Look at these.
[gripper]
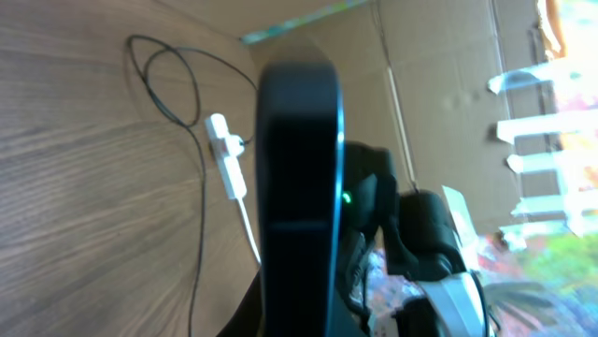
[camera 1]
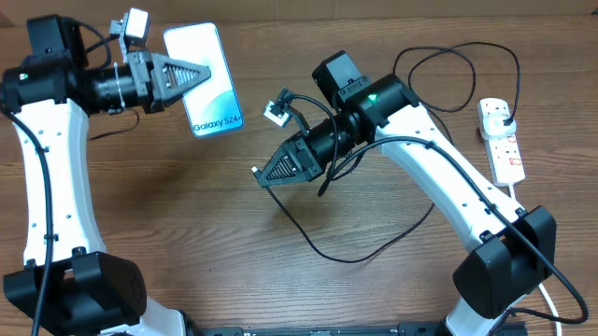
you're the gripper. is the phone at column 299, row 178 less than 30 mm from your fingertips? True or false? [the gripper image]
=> False.
